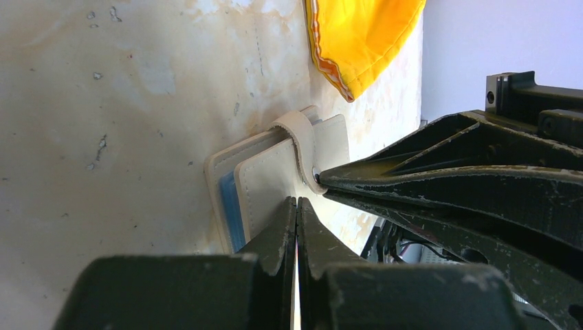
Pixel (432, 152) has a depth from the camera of 5 inches.
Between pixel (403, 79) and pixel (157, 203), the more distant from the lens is pixel (403, 79).
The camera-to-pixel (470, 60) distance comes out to 23 inches.
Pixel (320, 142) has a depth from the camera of 7 inches.
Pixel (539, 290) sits 4 inches from the camera.
